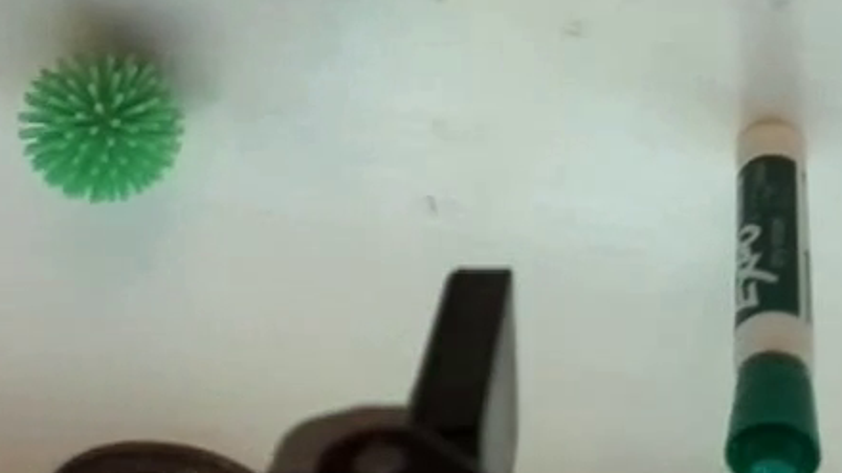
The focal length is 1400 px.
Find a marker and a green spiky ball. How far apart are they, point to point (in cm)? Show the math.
Marker: pixel (774, 441), depth: about 25.8 cm
Green spiky ball: pixel (102, 115), depth: about 33.7 cm
Offset across the image: about 16.5 cm
Depth offset = 33.7 - 25.8 = 7.9 cm
Total distance = sqrt(offset across the image^2 + depth offset^2) = sqrt(16.5^2 + 7.9^2) = 18.3 cm
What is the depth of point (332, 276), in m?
0.391
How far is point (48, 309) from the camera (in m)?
0.404
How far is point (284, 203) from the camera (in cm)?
38.0
